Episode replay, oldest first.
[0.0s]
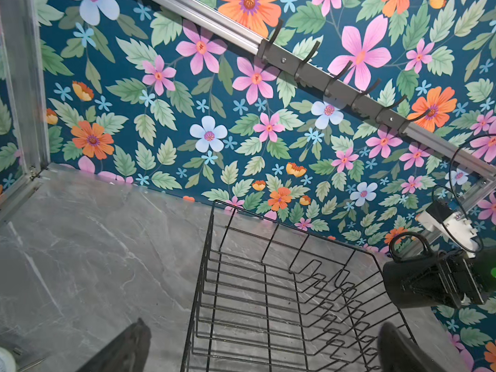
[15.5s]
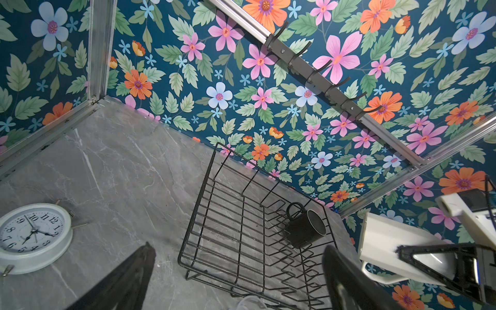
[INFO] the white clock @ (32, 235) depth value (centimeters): 25.9
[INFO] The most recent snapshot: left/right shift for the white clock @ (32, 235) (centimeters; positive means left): 30.6
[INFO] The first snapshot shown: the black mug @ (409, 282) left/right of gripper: right
